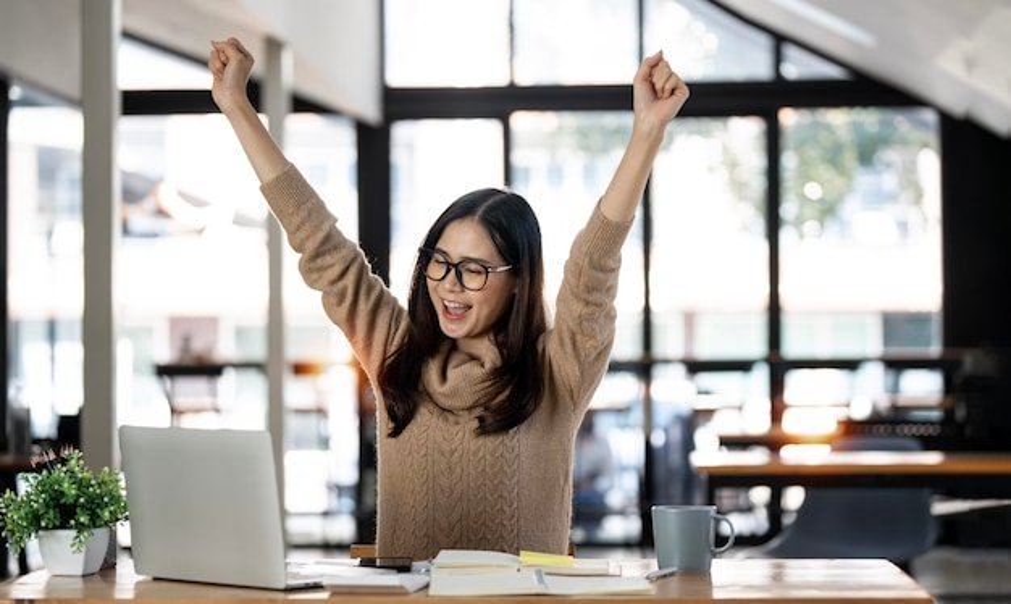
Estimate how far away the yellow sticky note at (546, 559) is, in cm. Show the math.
Edge pixels: (518, 557), (574, 562)
Actual size across the line of sight: about 7.8 cm
Size in pixels = sqrt((574 - 518)^2 + (562 - 557)^2) = 56 px
Focal length: about 1720 px
Distance from the camera = focal length * actual size / size in pixels = 1720 * 7.8 / 56 = 239.6 cm
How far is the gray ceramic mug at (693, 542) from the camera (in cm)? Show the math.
Edge pixels: (653, 537), (735, 537)
Actual size across the line of sight: about 11.5 cm
Size in pixels = 735 - 653 = 82 px
Distance from the camera = focal length * actual size / size in pixels = 1720 * 11.5 / 82 = 241.2 cm
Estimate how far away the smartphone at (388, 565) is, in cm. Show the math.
Edge pixels: (357, 564), (412, 565)
Actual size across the line of sight: about 7.7 cm
Size in pixels = sqrt((412 - 357)^2 + (565 - 564)^2) = 55 px
Distance from the camera = focal length * actual size / size in pixels = 1720 * 7.7 / 55 = 240.8 cm
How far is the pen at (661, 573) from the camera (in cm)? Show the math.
Edge pixels: (645, 577), (677, 568)
Actual size across the line of sight: about 4.6 cm
Size in pixels = sqrt((677 - 645)^2 + (577 - 568)^2) = 33 px
Distance from the camera = focal length * actual size / size in pixels = 1720 * 4.6 / 33 = 239.8 cm
